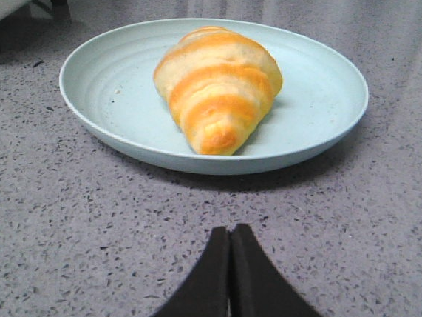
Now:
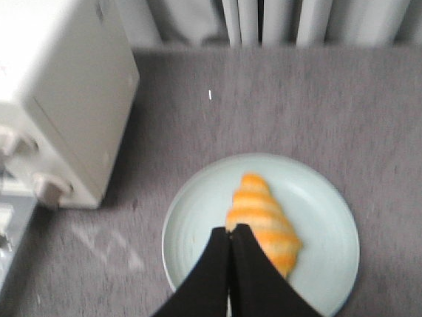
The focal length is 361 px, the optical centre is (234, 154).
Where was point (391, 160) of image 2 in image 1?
[386, 54]
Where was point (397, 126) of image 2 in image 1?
[386, 35]
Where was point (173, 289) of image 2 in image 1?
[69, 120]
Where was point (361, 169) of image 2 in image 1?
[352, 57]
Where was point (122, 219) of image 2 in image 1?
[13, 73]
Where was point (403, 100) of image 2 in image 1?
[388, 23]
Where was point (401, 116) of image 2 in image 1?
[389, 30]
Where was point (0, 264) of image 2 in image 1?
out of view
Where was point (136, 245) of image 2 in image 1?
[25, 94]
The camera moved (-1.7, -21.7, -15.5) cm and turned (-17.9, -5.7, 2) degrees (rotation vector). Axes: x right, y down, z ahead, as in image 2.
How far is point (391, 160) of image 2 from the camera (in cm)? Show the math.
Same point in image 1: (386, 54)
Lens distortion: small
With the camera's turn undone = (386, 54) rotated by (17.9, 5.7, -2) degrees = (453, -102)
Disparity in y = -102 - 160 = -262 px
Pixels from centre = -102 - 154 = -256 px
Depth = (focal length * move down - pixels from centre * move ahead) / disparity = (361 * (-21.7) - (-256) * (-15.5)) / (-262) = (-7833.7 - 3968) / (-262) = -11801.7 / (-262) = 45.0 cm
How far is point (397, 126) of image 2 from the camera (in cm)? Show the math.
Same point in image 1: (386, 35)
Lens distortion: small
With the camera's turn undone = (386, 35) rotated by (17.9, 5.7, -2) degrees = (456, -129)
Disparity in y = -129 - 126 = -255 px
Pixels from centre = -129 - 154 = -283 px
Depth = (focal length * move down - pixels from centre * move ahead) / disparity = (361 * (-21.7) - (-283) * (-15.5)) / (-255) = (-7833.7 - 4386.5) / (-255) = -12220.2 / (-255) = 47.9 cm
